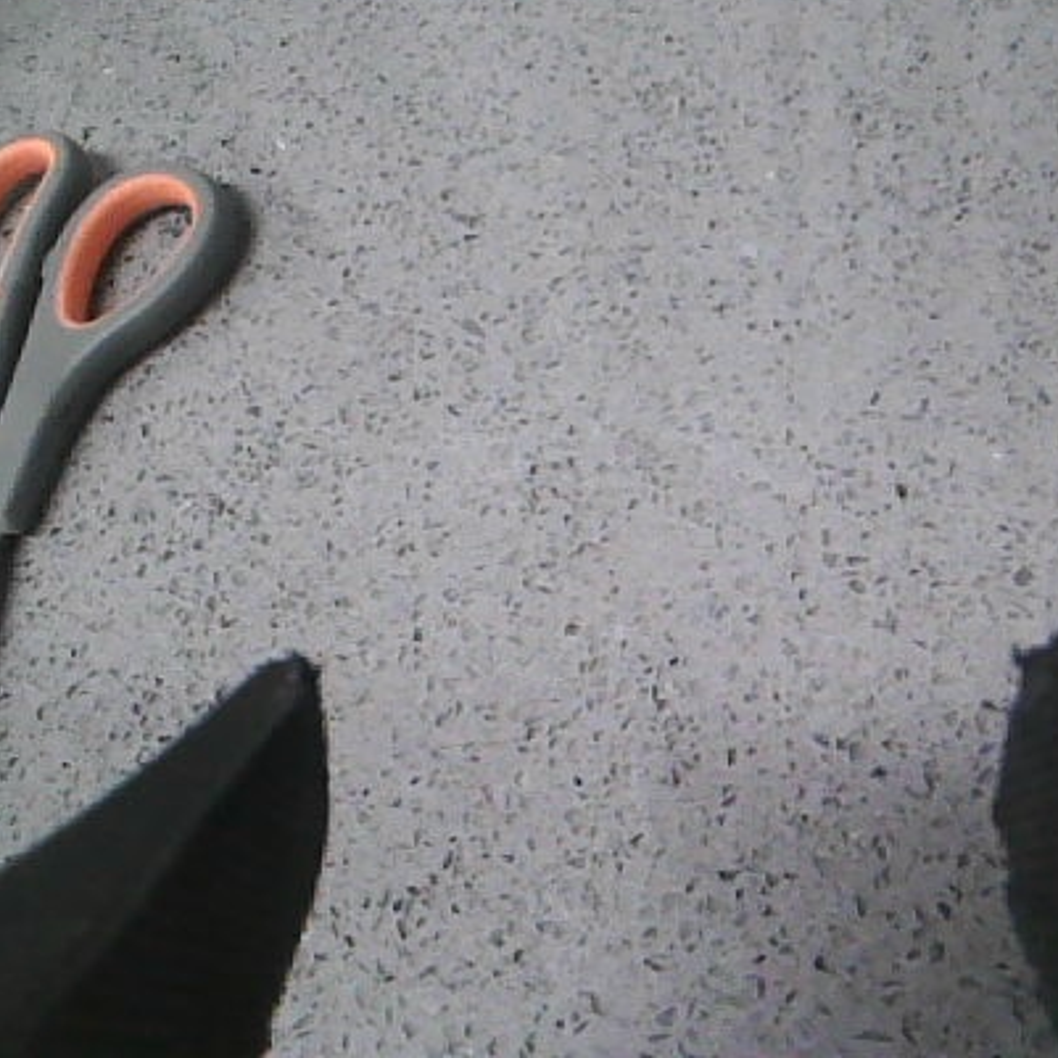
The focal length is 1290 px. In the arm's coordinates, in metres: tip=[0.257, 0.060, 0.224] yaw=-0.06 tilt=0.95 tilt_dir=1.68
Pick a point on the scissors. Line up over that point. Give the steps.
Scissors: at (6, 404)
Going straight down, the gripper lands at: (858, 955)
Gap right in the image ~ -0.173 m
Gap up in the image ~ 0.121 m
Image right, in the arm's axes = (cos(yaw), sin(yaw)) = (cos(-0.06), sin(-0.06)) = (0.998, -0.060)
Image up, in the arm's axes = (-sin(yaw), cos(yaw)) = (0.060, 0.998)
Move = gap right * image right + gap up * image up = -0.173 * (0.998, -0.060) + 0.121 * (0.060, 0.998) = (-0.165, 0.131) m
Goal = tip + move = (0.257, 0.060) + (-0.165, 0.131) = (0.092, 0.191) m
Length of the move = sqrt((-0.165)**2 + 0.131**2) = 0.211 m
Lined up before moving (within 0.02 m)? 0.211 >= 0.02, so no
